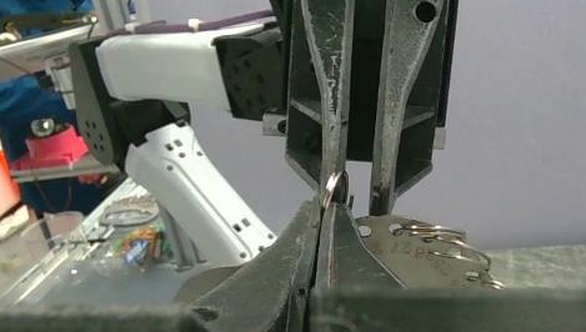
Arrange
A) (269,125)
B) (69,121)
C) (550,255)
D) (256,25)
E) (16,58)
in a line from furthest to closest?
(69,121) → (16,58) → (550,255) → (256,25) → (269,125)

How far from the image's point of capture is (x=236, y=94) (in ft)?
1.23

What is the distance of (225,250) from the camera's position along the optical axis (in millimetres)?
504

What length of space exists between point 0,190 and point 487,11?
3.22m

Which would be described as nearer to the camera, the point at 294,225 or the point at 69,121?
the point at 294,225

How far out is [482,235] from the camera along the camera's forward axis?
2.471 ft

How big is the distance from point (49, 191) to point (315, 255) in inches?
57.28

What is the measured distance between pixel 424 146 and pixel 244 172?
1.944ft

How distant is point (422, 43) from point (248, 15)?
0.829 ft

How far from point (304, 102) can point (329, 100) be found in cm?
4.2

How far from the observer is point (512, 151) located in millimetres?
693

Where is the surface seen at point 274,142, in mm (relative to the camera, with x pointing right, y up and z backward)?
(-24, 33, -768)

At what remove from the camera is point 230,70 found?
0.37 meters

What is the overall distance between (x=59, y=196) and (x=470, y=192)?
1.08 m

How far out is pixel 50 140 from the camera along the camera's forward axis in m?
1.38

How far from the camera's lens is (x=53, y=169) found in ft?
4.39

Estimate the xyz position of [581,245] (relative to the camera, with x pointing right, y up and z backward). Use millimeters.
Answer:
(390, -108, -699)

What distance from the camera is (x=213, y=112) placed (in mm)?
771

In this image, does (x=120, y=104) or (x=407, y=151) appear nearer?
(x=407, y=151)

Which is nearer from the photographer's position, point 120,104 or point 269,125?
point 269,125

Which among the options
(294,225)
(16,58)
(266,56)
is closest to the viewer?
(294,225)

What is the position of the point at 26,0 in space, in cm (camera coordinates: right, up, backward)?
(-56.6, 35.6, -120.6)

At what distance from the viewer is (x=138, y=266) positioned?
0.87 m
